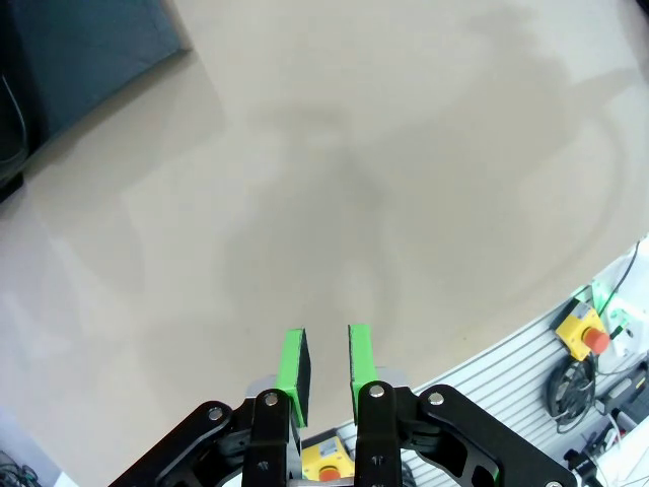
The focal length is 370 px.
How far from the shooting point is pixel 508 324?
38.4cm

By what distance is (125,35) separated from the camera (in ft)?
0.692

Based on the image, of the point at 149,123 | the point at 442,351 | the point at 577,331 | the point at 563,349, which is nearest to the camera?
the point at 149,123

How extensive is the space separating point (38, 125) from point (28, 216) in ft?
0.415

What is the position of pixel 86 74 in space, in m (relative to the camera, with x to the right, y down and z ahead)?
(-0.182, -0.133, 0.216)

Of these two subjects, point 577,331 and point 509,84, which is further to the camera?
point 577,331

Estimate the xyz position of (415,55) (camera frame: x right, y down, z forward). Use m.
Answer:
(0.083, -0.180, 0.303)

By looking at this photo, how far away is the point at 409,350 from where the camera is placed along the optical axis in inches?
14.80

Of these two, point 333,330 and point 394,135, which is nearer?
point 394,135

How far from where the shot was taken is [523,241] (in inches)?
14.20

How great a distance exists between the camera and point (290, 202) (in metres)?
0.325

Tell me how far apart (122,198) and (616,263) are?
0.768 m

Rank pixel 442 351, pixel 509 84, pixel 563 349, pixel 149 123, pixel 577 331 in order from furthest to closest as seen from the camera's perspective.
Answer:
pixel 563 349 > pixel 577 331 > pixel 442 351 > pixel 509 84 > pixel 149 123

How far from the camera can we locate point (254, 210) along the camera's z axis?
0.323 meters

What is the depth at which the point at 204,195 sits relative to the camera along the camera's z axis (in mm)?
315

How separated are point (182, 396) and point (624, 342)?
787 mm

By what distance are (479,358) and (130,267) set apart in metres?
0.524

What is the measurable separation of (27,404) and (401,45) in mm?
618

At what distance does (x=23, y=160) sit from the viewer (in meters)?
0.227

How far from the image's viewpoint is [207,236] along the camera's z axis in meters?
0.324

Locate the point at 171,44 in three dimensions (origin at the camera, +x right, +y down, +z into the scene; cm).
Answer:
(-11.3, -15.0, 22.4)

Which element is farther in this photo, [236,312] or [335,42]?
[236,312]

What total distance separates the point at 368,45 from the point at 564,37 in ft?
0.796
